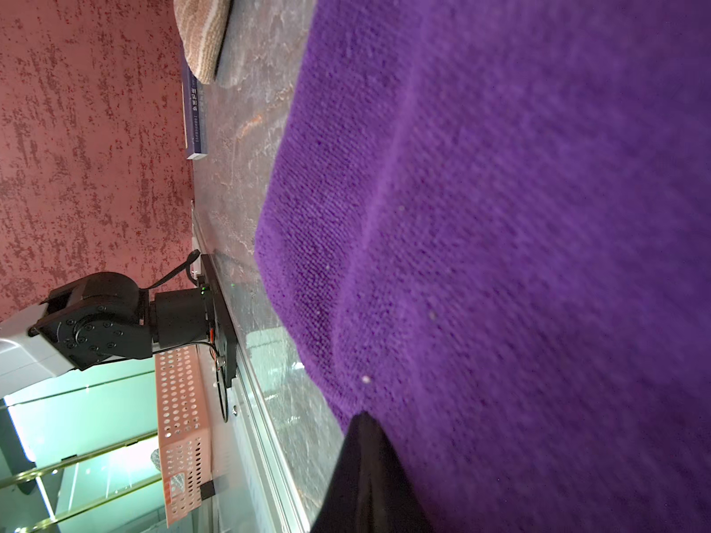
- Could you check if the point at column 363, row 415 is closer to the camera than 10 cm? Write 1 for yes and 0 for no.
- 1
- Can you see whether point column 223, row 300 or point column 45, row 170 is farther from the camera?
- Point column 45, row 170.
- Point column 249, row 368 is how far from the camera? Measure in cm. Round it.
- Around 28 cm.
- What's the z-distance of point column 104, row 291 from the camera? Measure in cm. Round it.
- Around 31 cm.
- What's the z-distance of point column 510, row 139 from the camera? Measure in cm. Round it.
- Around 5 cm.
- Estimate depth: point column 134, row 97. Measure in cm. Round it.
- Around 52 cm.
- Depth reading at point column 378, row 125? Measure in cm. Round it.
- Around 7 cm.
